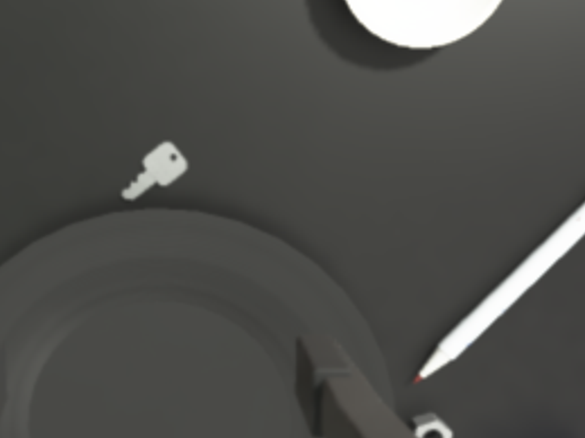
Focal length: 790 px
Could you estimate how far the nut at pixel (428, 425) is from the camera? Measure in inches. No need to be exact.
18 inches
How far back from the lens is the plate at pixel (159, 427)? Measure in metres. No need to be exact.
0.44 metres
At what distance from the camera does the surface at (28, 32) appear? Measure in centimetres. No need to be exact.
38 centimetres
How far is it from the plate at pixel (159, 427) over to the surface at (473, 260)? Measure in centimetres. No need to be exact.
20 centimetres
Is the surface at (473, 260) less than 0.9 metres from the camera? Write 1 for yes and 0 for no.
1
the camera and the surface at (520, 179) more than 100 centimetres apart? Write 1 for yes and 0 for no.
0
